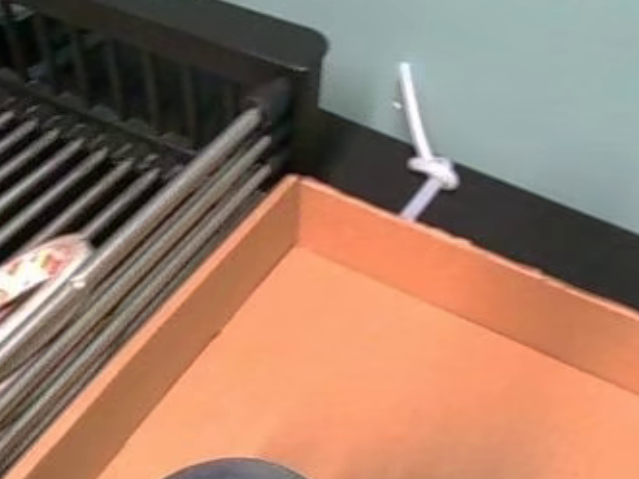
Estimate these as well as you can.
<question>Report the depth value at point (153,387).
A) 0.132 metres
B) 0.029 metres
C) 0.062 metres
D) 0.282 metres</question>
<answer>D</answer>
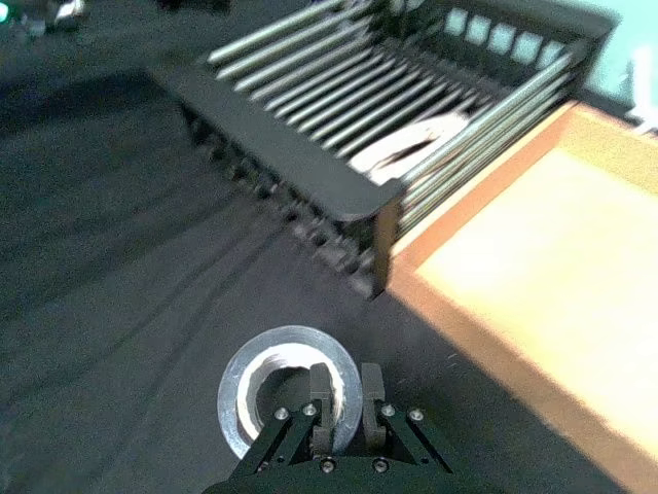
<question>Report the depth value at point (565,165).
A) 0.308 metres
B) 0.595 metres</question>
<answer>A</answer>
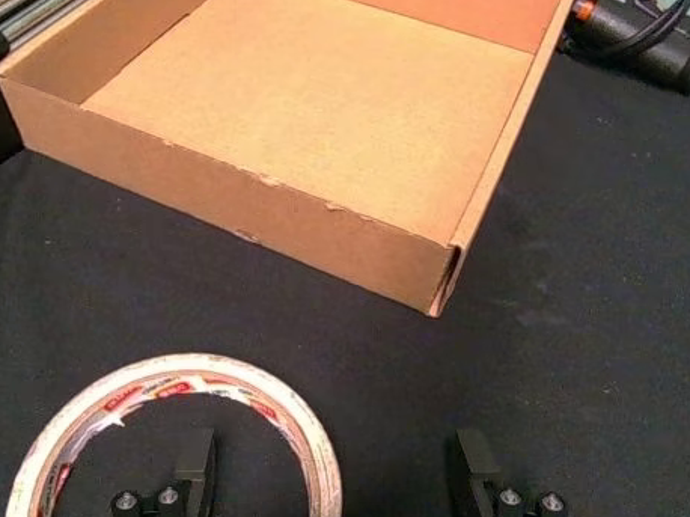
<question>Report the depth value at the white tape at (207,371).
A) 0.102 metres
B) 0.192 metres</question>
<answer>B</answer>
